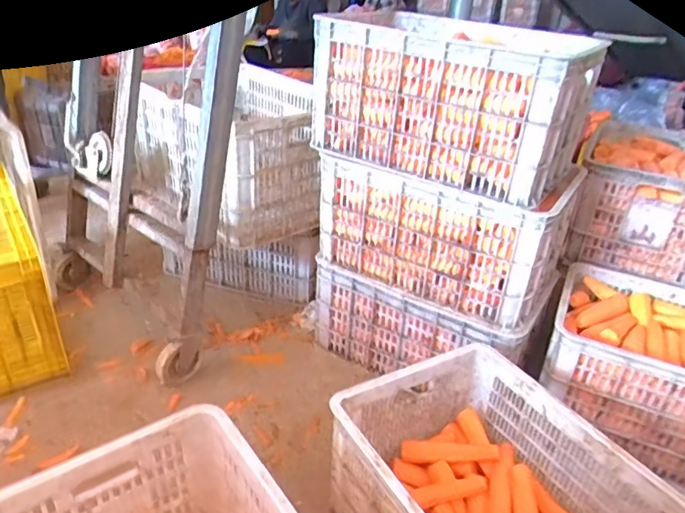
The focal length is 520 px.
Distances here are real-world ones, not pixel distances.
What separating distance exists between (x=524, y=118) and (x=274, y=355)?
849 mm

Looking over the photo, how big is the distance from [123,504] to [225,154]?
2.213 feet

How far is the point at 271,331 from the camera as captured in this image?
1438mm

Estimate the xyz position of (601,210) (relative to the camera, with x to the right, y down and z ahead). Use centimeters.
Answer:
(62.2, -11.1, 125.5)

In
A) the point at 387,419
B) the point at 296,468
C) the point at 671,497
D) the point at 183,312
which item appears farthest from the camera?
the point at 183,312

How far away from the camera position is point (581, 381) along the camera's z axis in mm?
1056

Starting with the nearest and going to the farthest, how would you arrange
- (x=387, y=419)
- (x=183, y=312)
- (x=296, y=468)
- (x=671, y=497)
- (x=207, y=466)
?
(x=671, y=497)
(x=207, y=466)
(x=387, y=419)
(x=296, y=468)
(x=183, y=312)

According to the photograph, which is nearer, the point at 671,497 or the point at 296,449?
the point at 671,497

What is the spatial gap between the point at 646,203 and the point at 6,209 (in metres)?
1.467

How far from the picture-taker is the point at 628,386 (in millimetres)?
1030

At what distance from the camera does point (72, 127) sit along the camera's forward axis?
4.519ft

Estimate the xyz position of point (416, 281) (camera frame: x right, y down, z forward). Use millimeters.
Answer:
(163, 55, 1152)

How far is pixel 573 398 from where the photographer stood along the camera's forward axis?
1.069 m

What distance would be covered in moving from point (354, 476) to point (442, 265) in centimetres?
45.8

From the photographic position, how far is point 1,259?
105.3 centimetres

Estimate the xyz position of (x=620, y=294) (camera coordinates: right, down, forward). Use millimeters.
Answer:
(656, 91, 1234)

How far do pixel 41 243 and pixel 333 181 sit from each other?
0.809 m

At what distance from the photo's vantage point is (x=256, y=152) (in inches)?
46.65

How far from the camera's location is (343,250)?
1227 mm

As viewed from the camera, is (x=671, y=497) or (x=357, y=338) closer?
(x=671, y=497)

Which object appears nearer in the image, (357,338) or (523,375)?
(523,375)

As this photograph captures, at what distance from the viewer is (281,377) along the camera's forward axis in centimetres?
132.1

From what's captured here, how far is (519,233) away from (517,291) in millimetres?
131
